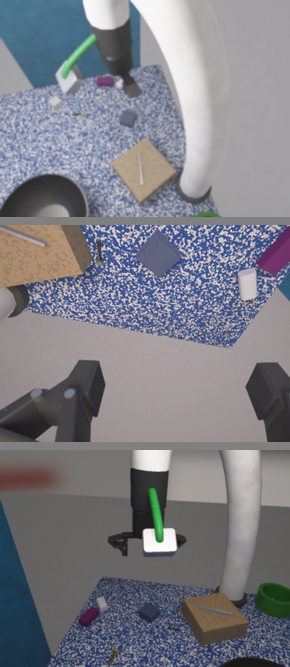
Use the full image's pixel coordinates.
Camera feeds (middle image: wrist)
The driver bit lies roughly 0.206m from the fingertips.
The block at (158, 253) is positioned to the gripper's left.
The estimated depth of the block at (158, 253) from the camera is 0.241m.
